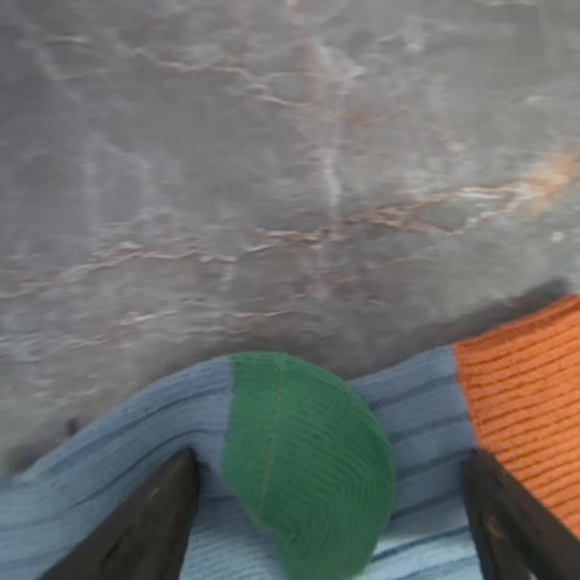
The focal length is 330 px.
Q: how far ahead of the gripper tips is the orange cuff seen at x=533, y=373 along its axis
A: around 0.009 m
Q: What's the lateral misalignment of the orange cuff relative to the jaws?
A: right 0.059 m
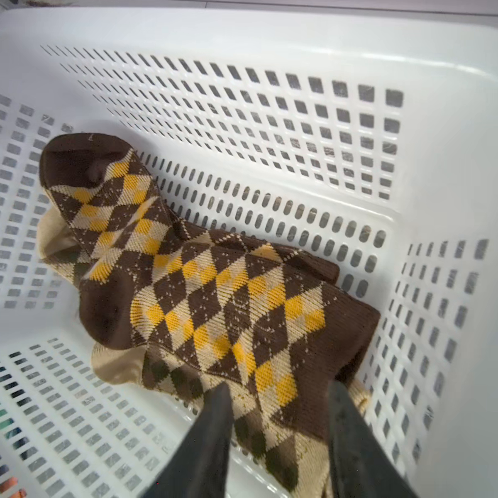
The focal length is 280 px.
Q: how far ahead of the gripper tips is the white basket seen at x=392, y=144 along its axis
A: around 0.060 m
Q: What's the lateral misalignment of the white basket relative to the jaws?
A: right 0.048 m
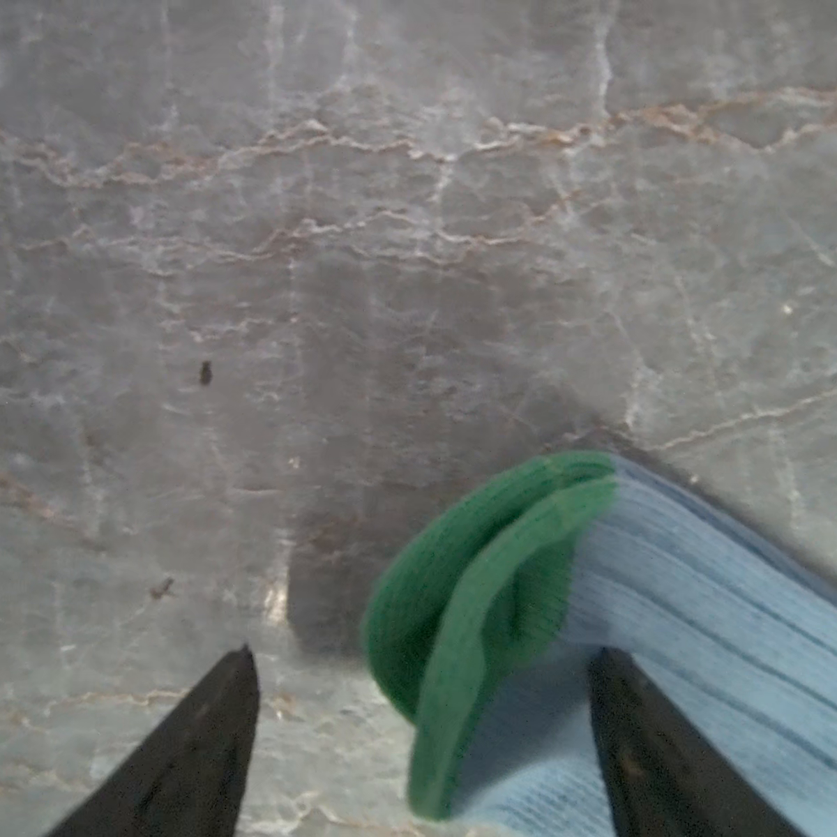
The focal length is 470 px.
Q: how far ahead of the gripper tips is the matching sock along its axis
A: around 0.018 m
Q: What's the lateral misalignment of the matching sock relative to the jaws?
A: right 0.036 m
